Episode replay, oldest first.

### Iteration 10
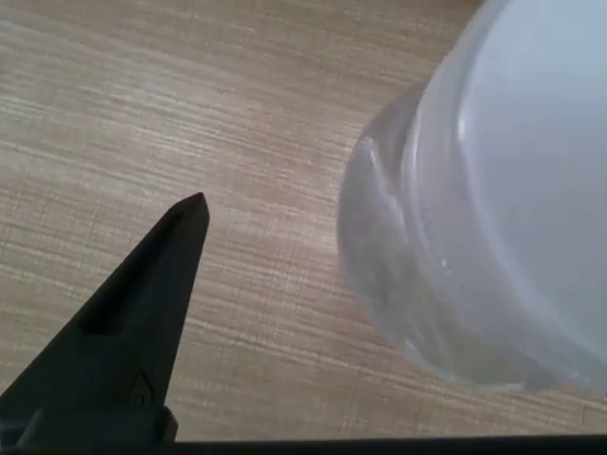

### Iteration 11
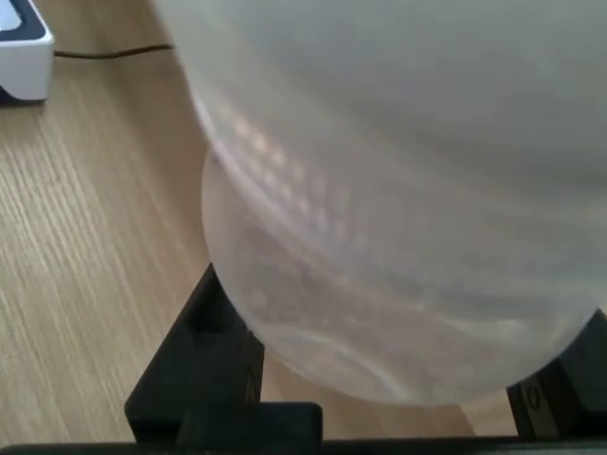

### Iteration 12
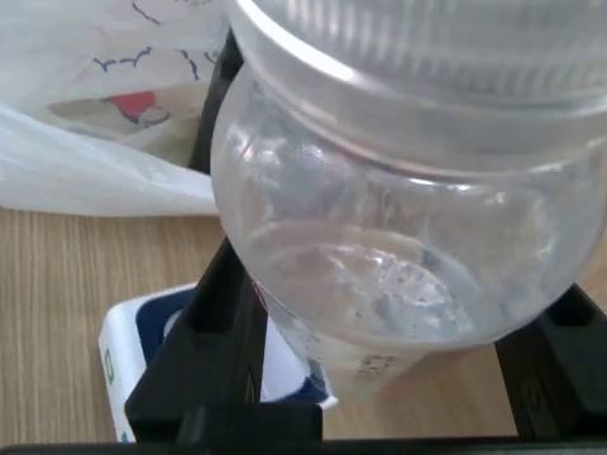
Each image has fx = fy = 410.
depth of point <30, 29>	11.0 inches.
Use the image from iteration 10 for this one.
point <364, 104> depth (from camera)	8.3 inches.
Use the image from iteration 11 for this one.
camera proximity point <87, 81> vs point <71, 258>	Point <71, 258>.
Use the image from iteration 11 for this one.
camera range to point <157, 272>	12.8 inches.
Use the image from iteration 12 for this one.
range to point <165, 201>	11.5 inches.
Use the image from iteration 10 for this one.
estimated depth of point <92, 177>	8.6 inches.
